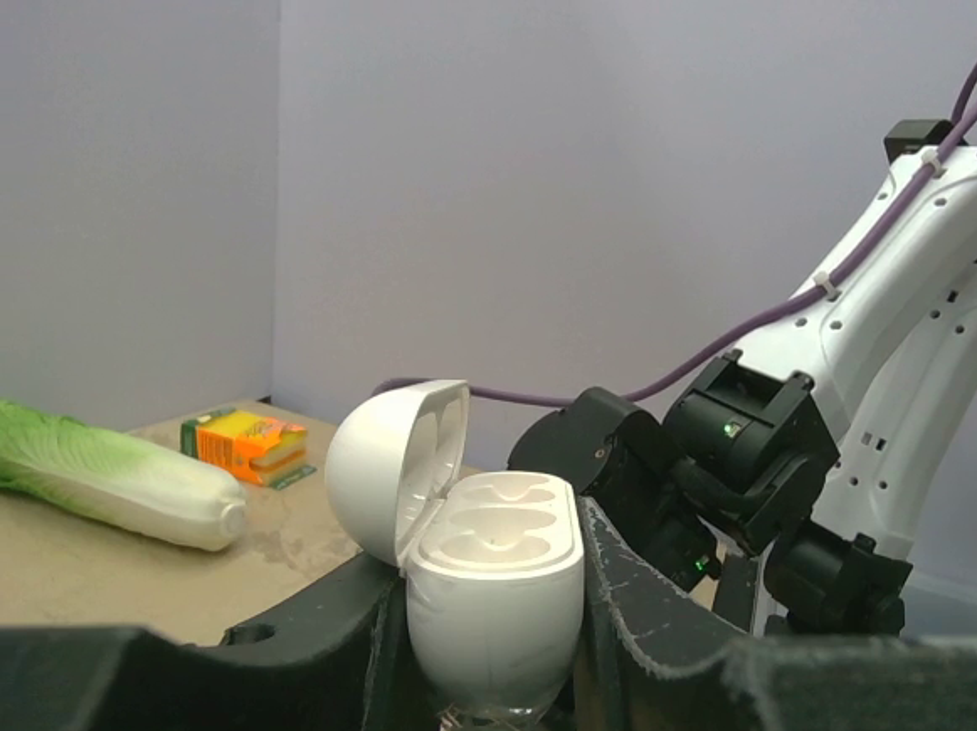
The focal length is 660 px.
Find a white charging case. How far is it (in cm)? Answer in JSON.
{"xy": [488, 545], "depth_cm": 9.0}
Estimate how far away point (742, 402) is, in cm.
33.9
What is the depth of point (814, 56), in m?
0.652
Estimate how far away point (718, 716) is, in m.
0.035
